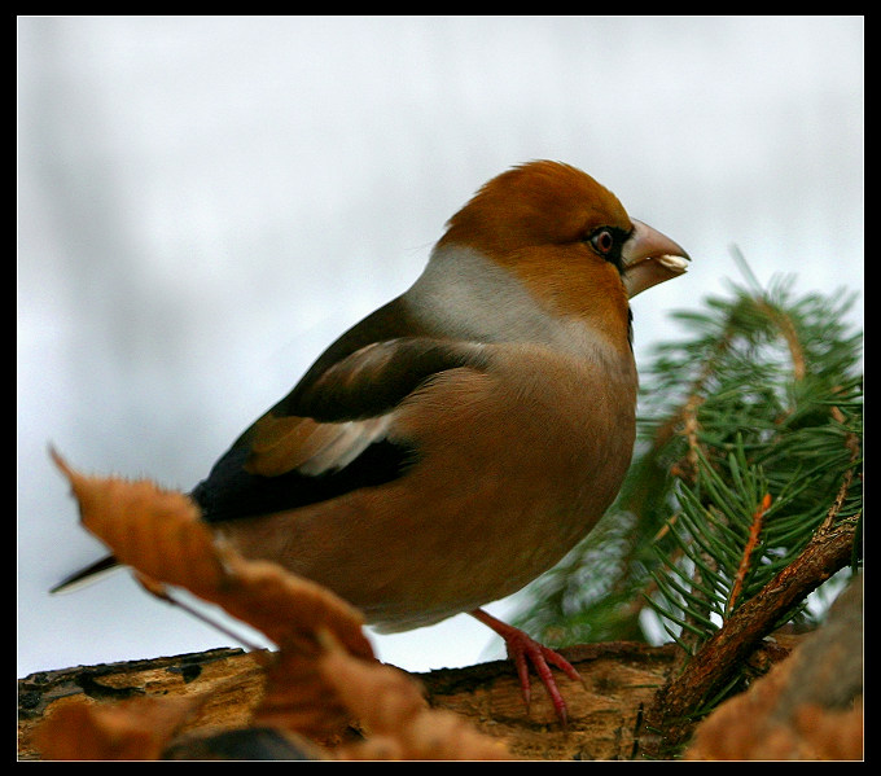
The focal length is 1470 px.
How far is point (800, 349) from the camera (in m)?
0.383
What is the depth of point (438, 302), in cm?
36.9
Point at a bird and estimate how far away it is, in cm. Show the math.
Pixel: (457, 419)
Opposite edges: (323, 584), (629, 216)
Apparent size = √((629 − 323)² + (584 − 216)²) = 479 px
True size ≈ 11.2 cm
Depth = focal length × true size / apparent size = 1470 × 11.2 / 479 = 34.4 cm
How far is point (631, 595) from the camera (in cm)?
36.4
